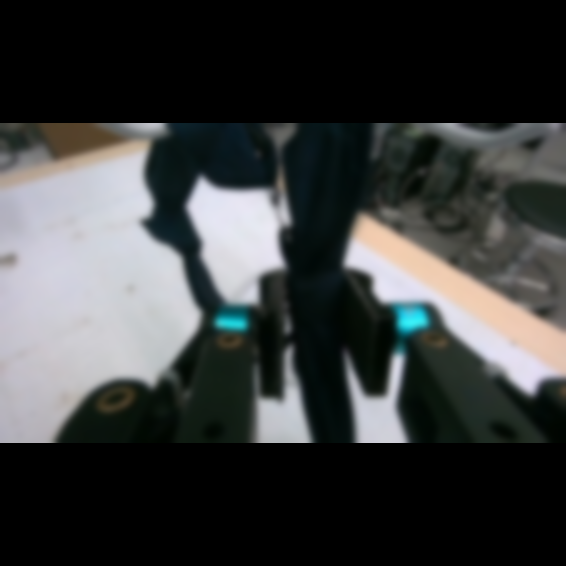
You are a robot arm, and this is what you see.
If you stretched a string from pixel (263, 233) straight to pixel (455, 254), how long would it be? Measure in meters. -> 1.258 m
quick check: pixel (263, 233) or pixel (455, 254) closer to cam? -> Pixel (263, 233)
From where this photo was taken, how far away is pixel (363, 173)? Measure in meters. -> 0.088 m
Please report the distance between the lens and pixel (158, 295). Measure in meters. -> 0.298 m
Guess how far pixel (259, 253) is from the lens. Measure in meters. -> 0.336 m
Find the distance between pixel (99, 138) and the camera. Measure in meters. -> 1.605 m
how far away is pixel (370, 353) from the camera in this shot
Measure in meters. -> 0.078 m
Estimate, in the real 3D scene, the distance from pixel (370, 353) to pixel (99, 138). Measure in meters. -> 2.026 m
